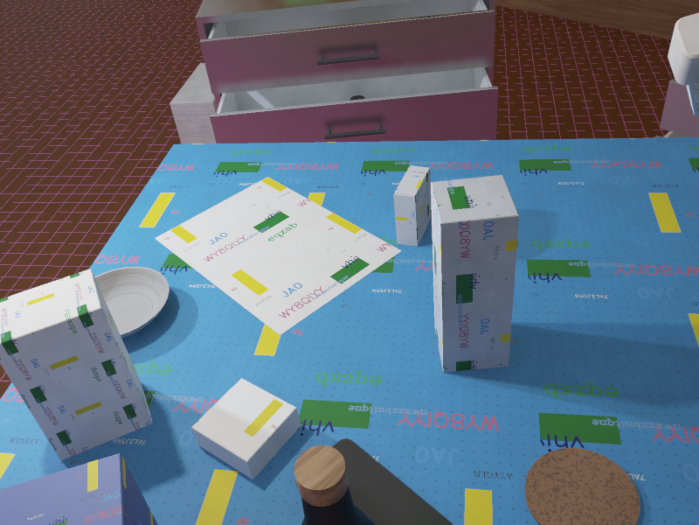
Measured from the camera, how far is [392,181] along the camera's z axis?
1047 millimetres

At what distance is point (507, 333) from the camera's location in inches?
27.82

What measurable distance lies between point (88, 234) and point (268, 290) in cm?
155.4

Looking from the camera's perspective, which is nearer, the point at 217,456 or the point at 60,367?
the point at 60,367

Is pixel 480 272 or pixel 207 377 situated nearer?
pixel 480 272

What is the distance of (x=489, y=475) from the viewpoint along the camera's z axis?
639mm

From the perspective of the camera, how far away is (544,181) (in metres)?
1.006

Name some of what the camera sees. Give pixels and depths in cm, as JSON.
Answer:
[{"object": "coaster", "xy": [580, 490], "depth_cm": 61.4}, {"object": "box", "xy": [71, 364], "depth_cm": 64.1}]

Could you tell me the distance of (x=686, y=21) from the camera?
61.1 cm

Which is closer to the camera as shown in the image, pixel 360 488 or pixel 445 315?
pixel 360 488

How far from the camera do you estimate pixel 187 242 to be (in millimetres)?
976

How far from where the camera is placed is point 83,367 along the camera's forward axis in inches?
25.52

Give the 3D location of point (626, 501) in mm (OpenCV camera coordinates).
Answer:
(244, 211, 601)

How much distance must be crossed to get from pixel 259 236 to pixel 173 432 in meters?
0.339

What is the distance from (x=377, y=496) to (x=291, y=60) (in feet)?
3.702

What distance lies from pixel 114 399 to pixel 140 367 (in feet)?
0.354

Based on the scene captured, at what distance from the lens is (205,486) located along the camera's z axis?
2.169 ft

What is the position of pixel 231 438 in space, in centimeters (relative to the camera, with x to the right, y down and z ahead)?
(-11.5, 17.2, 66.4)
